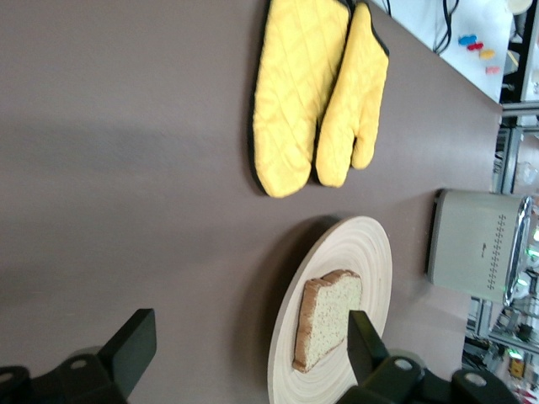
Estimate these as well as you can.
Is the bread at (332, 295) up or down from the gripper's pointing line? Shift down.
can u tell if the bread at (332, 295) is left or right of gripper Easy: right.
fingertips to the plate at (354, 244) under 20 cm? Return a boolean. false
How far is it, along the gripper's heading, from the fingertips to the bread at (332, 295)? 249 mm more.
